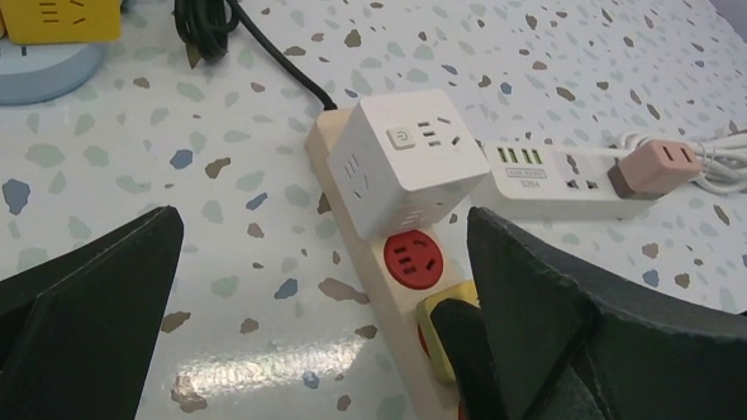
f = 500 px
[request] If a perception system reported the blue disc at (13, 63)'s side relative to the gripper in the camera view without error, which side would it report, right or left?
[reply] left
[request] Which side of the image centre has room free of the blue disc at (13, 63), right or left?
[reply] right
[request] Which side of the pink plug at (661, 166) would I tap, right or left as seen in the image, to move it closer to the strip at (339, 209)?
[reply] right
[request] If someone said the camera shows the pink plug at (661, 166) on the gripper's left, would you agree or disagree?
[reply] disagree
